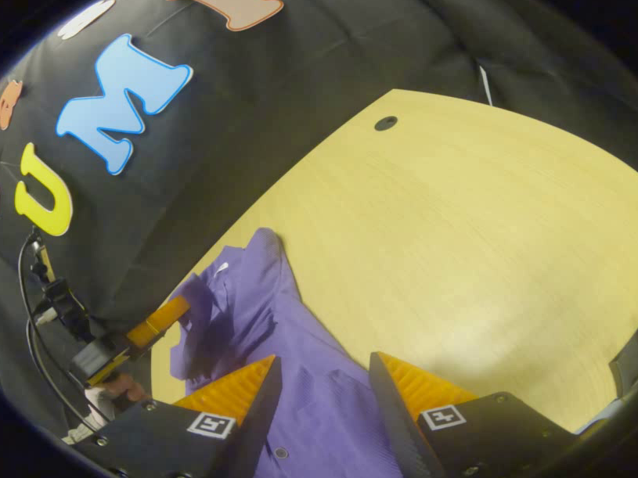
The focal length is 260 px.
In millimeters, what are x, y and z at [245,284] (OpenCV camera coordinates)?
(-119, 83, 389)

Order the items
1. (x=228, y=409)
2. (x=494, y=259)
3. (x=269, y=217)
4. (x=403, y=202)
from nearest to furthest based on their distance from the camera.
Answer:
(x=228, y=409), (x=494, y=259), (x=403, y=202), (x=269, y=217)

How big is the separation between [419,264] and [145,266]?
2.714 ft

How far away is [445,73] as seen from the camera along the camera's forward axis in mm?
516

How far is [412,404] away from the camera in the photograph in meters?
0.080

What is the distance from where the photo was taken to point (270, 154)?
61.0 centimetres

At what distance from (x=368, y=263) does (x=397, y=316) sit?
0.095 metres

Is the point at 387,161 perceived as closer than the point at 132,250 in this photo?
Yes

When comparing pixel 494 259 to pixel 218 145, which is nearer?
pixel 494 259

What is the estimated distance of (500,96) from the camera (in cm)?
47.9

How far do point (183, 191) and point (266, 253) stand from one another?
0.365 metres

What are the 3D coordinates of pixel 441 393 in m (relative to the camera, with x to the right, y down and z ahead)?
(0.057, 0.081, 0.085)

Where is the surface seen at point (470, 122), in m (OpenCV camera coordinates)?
(0.263, -0.233, 0.336)

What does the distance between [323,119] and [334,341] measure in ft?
1.902

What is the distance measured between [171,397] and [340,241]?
626mm

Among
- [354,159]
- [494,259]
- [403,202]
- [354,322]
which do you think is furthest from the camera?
[354,159]

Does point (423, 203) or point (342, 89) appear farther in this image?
point (342, 89)

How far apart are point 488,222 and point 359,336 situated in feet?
0.700

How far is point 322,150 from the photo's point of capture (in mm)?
598

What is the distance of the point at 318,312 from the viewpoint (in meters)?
0.331

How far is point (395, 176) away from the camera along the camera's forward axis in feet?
1.260

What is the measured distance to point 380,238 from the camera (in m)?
0.338

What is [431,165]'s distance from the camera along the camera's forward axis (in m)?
0.346
